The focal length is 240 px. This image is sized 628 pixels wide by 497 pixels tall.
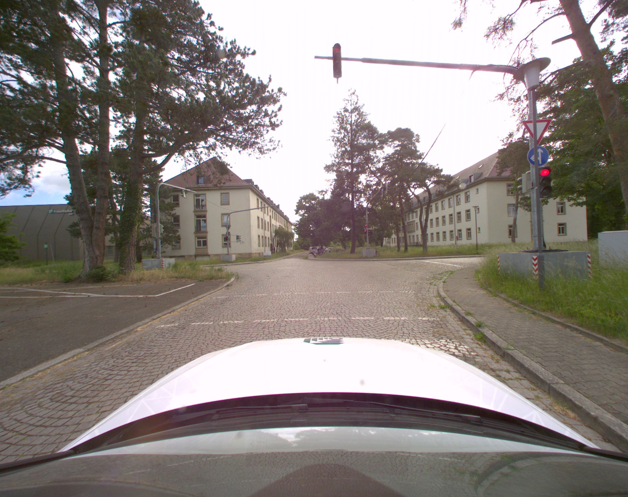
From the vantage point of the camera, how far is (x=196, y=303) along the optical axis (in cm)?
780

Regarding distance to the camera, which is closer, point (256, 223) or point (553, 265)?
point (553, 265)

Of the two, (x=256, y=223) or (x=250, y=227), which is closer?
(x=250, y=227)

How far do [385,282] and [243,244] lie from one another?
33.7 meters

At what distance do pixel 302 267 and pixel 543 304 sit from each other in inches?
617

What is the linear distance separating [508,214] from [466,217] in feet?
23.4

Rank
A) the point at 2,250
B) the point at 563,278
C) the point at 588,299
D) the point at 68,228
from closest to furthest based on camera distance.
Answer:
the point at 588,299
the point at 563,278
the point at 2,250
the point at 68,228

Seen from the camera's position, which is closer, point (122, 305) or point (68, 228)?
point (122, 305)

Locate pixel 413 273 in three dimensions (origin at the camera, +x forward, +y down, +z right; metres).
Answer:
(13.43, 1.40, 5.60)

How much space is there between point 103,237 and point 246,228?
27696mm

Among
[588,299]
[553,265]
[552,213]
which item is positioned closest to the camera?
[588,299]

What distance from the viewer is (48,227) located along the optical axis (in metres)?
40.9

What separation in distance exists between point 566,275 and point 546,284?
2.17ft

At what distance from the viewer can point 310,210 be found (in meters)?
48.8

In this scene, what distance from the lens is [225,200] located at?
46.5 metres

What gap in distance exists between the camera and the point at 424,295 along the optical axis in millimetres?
7394

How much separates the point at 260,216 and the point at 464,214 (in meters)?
40.0

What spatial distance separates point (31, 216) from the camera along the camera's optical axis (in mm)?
40881

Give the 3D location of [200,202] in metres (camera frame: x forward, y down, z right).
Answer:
(40.67, -7.65, -18.98)

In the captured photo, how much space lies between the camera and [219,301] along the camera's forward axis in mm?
7734

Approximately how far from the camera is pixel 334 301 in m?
6.91

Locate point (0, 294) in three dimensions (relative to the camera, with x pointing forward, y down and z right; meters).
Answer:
(9.45, 1.73, -11.89)

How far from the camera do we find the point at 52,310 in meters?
6.88
